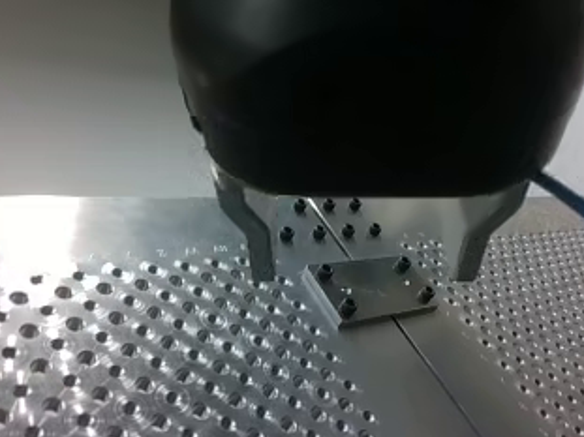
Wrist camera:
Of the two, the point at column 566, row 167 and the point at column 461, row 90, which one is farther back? That would be the point at column 566, row 167.
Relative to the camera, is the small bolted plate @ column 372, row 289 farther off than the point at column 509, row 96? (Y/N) Y
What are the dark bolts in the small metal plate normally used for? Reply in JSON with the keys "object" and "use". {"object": "bolts", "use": "fastening parts together"}
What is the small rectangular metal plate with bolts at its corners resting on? It is resting on the flat metal work surface, across the seam between two panels.
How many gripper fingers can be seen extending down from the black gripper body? Two gripper fingers can be seen.
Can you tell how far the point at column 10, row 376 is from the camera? 24.3cm, roughly.
